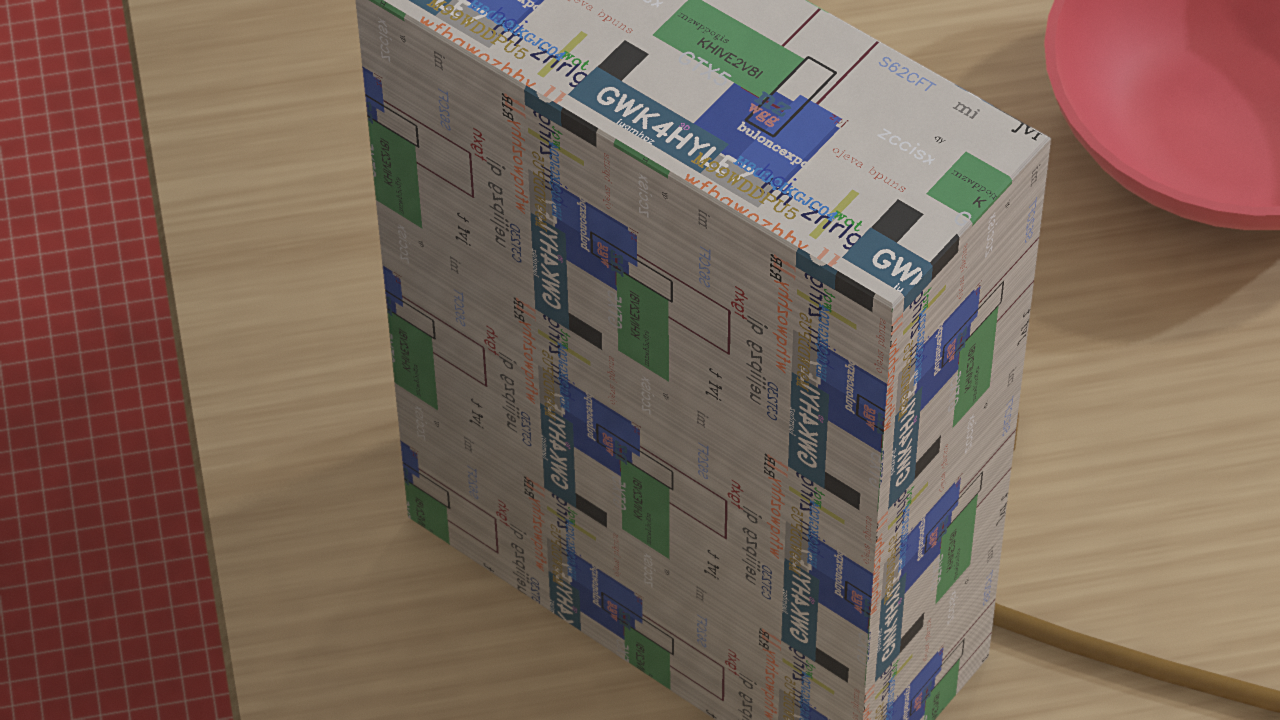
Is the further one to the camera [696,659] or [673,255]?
[696,659]

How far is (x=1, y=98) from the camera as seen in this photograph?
6.644ft

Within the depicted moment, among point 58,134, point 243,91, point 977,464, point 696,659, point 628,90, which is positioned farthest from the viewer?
point 58,134

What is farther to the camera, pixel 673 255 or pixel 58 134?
pixel 58 134

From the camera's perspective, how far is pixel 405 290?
0.960 meters

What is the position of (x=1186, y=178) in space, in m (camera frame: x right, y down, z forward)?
(0.158, -0.053, 1.114)

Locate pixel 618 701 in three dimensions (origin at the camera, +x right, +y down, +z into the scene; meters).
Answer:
(-0.006, 0.090, 1.015)

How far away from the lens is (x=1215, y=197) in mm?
1109

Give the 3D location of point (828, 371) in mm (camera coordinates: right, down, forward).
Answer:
(42, 3, 855)

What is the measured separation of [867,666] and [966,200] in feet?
0.487

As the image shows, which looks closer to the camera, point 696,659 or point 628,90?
point 628,90

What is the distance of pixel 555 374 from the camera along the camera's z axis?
93.9 centimetres

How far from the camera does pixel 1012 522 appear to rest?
1.047m

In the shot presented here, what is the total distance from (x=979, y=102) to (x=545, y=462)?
0.580 feet

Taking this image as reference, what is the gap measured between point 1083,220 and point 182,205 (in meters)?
0.261

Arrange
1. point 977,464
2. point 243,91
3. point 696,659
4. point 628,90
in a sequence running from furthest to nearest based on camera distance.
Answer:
point 243,91
point 696,659
point 977,464
point 628,90

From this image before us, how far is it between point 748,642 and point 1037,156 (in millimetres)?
178

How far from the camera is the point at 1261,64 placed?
44.85 inches

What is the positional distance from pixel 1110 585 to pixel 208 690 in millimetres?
844

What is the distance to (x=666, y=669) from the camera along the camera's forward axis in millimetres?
1009

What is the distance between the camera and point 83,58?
204.1 centimetres

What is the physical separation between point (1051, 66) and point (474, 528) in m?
0.219

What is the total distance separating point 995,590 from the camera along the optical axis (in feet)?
3.262
